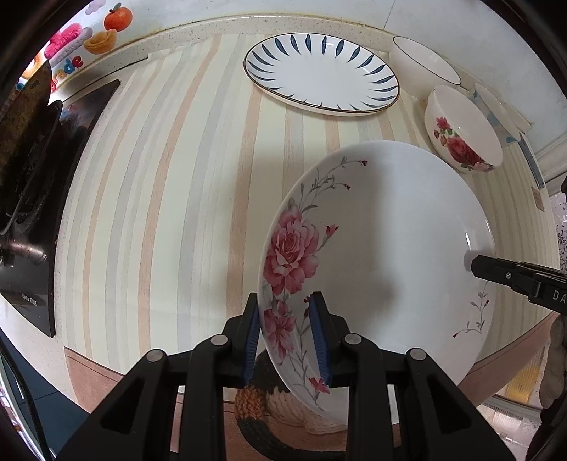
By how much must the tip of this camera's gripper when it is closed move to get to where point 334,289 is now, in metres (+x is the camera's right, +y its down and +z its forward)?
(0.034, -0.001, 0.016)

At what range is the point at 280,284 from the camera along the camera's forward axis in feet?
0.388

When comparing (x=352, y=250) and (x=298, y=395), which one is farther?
(x=352, y=250)

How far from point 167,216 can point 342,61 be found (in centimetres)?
29.3

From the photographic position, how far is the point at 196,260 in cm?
15.8

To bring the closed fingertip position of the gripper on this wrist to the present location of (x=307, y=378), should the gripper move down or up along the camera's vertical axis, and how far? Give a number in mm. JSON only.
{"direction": "down", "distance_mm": 44}

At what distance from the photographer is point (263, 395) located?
5.50 inches

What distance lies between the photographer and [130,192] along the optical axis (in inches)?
6.55

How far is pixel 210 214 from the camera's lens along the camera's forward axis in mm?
165

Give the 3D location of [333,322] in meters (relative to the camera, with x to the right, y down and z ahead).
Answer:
(0.022, 0.036, 0.091)

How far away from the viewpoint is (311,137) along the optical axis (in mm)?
184

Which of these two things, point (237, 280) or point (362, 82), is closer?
point (237, 280)

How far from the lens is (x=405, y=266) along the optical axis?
0.519ft

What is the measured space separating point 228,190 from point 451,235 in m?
0.194

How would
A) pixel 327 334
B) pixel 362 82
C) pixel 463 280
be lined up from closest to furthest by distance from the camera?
pixel 327 334
pixel 463 280
pixel 362 82

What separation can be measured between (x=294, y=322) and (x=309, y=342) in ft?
0.052

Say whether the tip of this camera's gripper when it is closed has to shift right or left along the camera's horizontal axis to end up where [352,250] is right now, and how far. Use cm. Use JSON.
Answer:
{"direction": "right", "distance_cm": 4.9}

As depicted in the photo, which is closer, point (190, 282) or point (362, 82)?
point (190, 282)

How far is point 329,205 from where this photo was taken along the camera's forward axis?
0.135 m

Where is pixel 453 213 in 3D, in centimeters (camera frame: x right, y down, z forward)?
(14.2, -2.4, 14.3)

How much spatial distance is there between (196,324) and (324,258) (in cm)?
10.7

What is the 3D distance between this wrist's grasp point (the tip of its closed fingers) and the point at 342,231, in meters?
0.059

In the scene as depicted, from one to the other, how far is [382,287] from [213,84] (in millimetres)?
274

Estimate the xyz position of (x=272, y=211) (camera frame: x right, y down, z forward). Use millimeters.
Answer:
(-10, -23, 168)

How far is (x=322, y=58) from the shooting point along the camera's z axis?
8.47 inches

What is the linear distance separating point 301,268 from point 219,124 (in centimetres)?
15.9

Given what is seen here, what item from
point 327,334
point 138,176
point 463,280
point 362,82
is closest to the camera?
point 327,334
